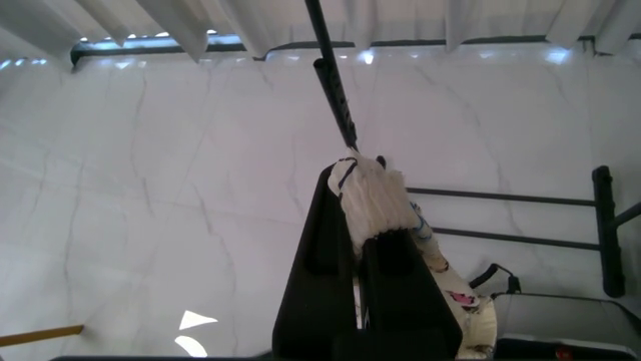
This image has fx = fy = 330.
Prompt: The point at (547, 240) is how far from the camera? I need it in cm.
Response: 101.9 cm

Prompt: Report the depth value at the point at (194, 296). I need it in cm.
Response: 125.5 cm

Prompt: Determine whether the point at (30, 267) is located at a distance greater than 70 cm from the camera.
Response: yes

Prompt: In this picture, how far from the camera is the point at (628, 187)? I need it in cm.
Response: 102.2 cm

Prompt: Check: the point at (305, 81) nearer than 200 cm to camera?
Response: yes

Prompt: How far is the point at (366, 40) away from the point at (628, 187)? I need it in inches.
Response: 43.7 in

